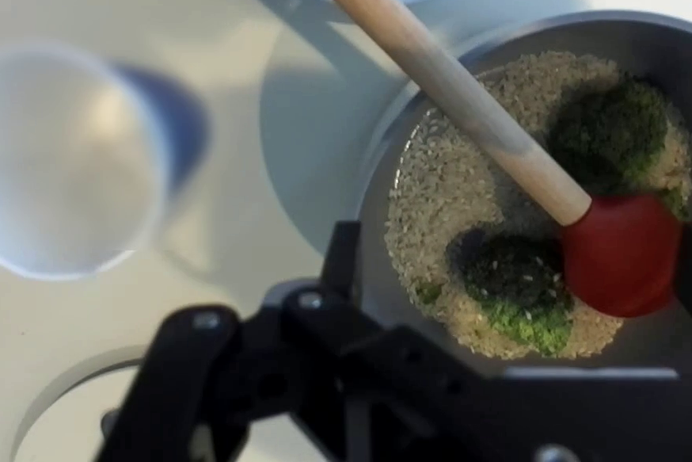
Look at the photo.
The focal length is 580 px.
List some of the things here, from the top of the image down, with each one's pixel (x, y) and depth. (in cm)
1. green broccoli: [607, 141], 30.0 cm
2. green broccoli: [674, 199], 32.4 cm
3. green broccoli: [515, 280], 30.0 cm
4. green broccoli: [427, 292], 32.6 cm
5. white round lid: [70, 429], 34.1 cm

